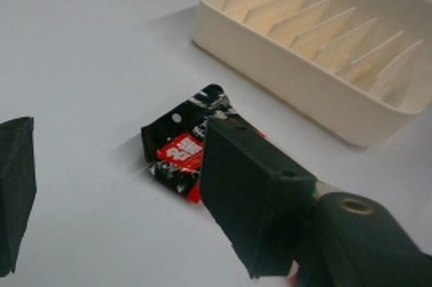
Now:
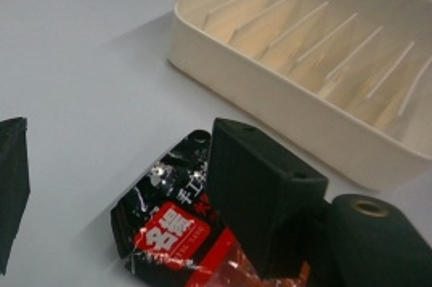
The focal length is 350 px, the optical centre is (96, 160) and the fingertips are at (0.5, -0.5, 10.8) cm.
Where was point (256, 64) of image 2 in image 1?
[265, 39]
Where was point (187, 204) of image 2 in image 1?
[200, 137]
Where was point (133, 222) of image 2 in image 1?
[157, 142]
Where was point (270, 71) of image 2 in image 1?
[277, 44]
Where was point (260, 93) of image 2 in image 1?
[268, 63]
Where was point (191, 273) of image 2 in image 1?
[199, 177]
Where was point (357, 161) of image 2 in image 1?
[346, 119]
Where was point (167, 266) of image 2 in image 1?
[181, 173]
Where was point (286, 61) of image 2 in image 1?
[292, 40]
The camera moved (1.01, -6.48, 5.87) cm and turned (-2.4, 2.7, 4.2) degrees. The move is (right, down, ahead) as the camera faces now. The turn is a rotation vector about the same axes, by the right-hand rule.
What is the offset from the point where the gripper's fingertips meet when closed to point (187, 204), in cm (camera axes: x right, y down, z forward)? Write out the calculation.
Match in image 1: (200, 137)
Lens distortion: small
With the camera's turn undone = (200, 137) rotated by (2.4, -2.7, -4.2) degrees = (180, 116)
Parallax in y = 116 - 204 = -88 px
Pixels from centre = 116 - 160 = -44 px
Depth = (focal length × move down - pixels from centre × move ahead) / parallax = (350 × (-6.48) - (-44) × 5.87) / (-88) = (-2268 - (-258.28)) / (-88) = -2009.72 / (-88) = 22.8 cm
Right of the camera = (x - centre x) × depth / focal length = (187 - 96) × 22.8 / 350 = 5.9 cm
Down from the camera = (y - centre y) × depth / focal length = (204 - 160) × 22.8 / 350 = 2.9 cm
Offset = (right, down, depth) - fingertips = (5.9, 2.9, 22.8) - (0.5, -0.5, 10.8) = (5.4, 3.4, 12.0) cm
Between the fingers? no
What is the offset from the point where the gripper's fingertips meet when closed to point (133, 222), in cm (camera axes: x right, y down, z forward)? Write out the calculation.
Match in image 1: (157, 142)
Lens distortion: small
With the camera's turn undone = (157, 142) rotated by (2.4, -2.7, -4.2) degrees = (138, 124)
Parallax in y = 124 - 222 = -98 px
Pixels from centre = 124 - 160 = -36 px
Depth = (focal length × move down - pixels from centre × move ahead) / parallax = (350 × (-6.48) - (-36) × 5.87) / (-98) = (-2268 - (-211.32)) / (-98) = -2056.68 / (-98) = 21.0 cm
Right of the camera = (x - centre x) × depth / focal length = (133 - 96) × 21.0 / 350 = 2.2 cm
Down from the camera = (y - centre y) × depth / focal length = (222 - 160) × 21.0 / 350 = 3.7 cm
Offset = (right, down, depth) - fingertips = (2.2, 3.7, 21.0) - (0.5, -0.5, 10.8) = (1.7, 4.2, 10.2) cm
Between the fingers? no
